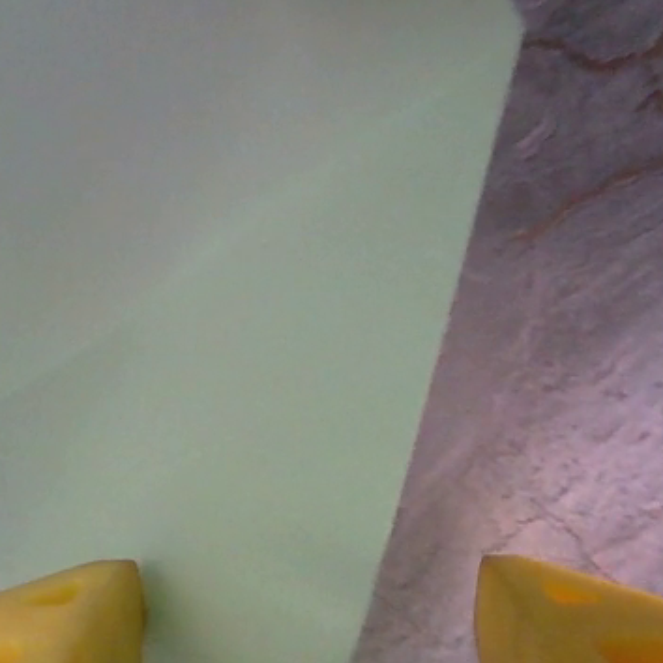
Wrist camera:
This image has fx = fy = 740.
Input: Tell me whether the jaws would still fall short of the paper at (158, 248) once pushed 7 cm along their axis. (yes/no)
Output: no
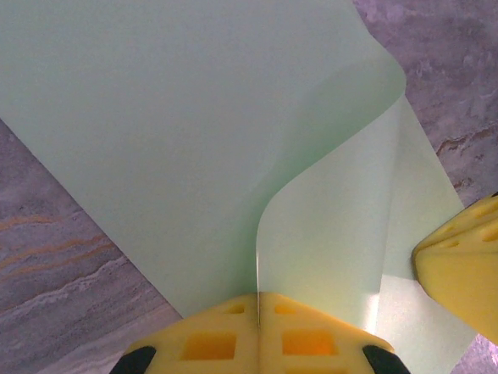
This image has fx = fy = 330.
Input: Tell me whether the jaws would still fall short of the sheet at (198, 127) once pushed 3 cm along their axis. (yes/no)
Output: no
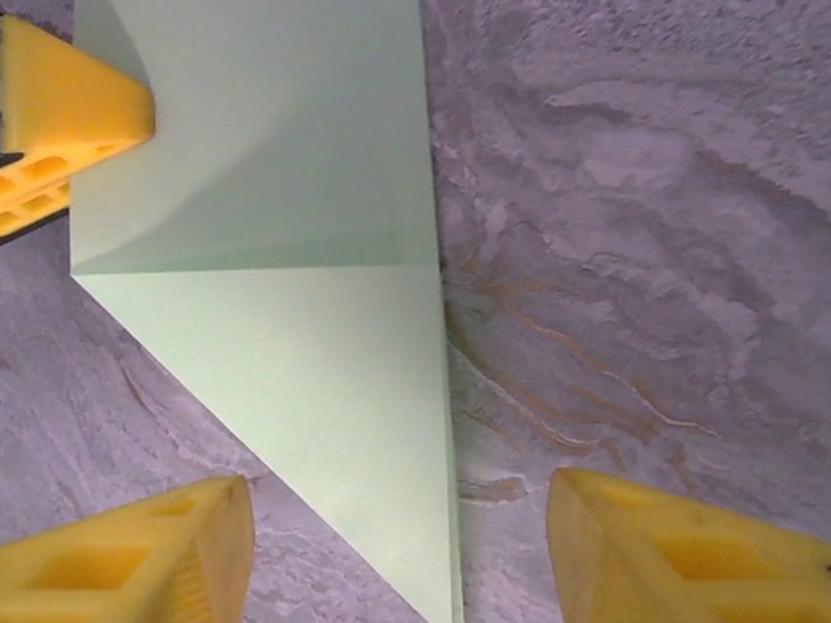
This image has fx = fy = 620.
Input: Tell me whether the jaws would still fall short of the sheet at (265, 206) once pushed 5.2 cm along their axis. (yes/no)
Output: yes
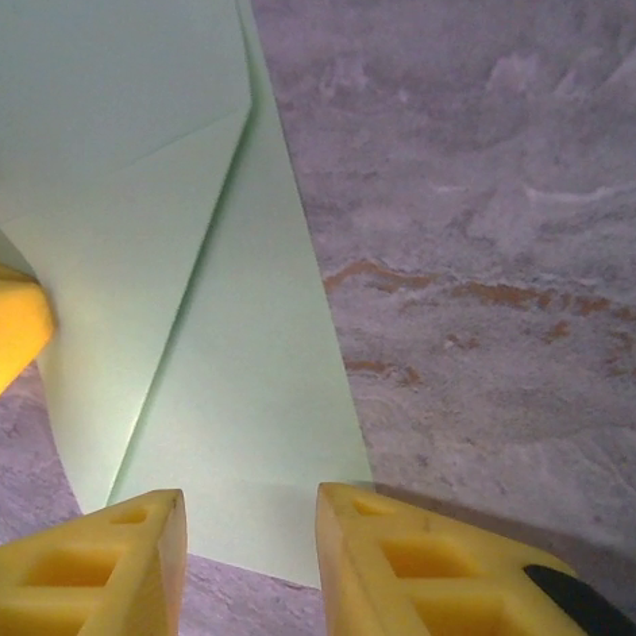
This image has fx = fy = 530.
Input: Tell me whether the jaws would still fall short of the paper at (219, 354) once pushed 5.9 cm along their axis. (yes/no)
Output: no
